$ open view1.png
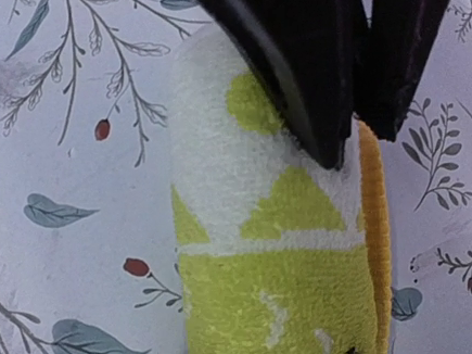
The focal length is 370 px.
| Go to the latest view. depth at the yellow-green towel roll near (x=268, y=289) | 0.07 m |
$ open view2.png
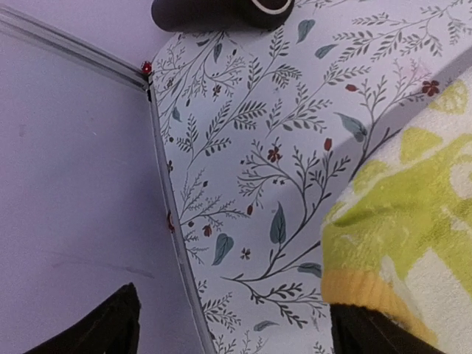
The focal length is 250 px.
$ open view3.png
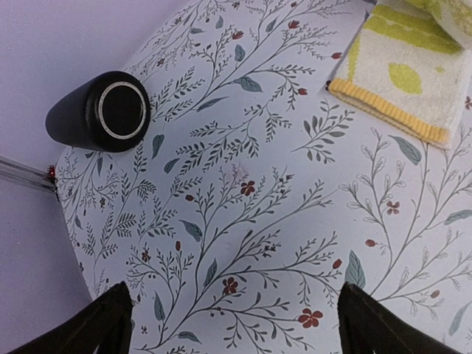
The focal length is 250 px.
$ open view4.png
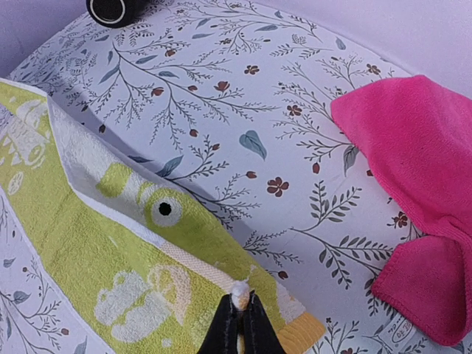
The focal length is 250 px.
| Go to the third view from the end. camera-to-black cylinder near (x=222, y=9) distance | 0.20 m |
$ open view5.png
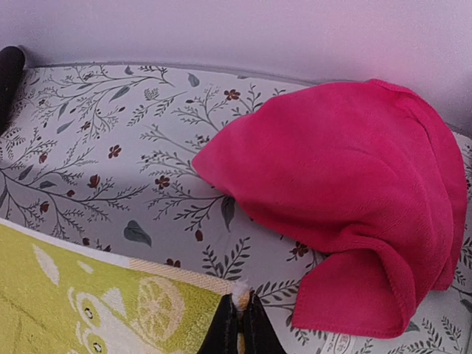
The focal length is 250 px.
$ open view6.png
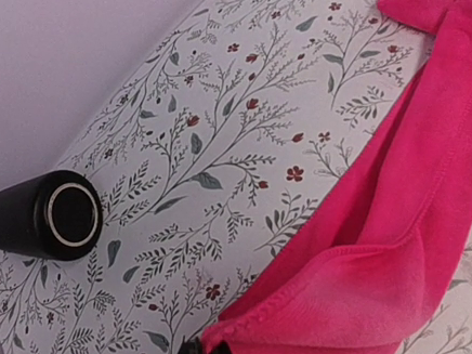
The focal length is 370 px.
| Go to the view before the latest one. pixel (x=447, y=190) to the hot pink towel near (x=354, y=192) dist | 0.12 m |
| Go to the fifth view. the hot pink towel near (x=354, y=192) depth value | 0.17 m |
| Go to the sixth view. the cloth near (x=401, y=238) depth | 0.24 m |
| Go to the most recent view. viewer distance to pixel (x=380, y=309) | 0.22 m |
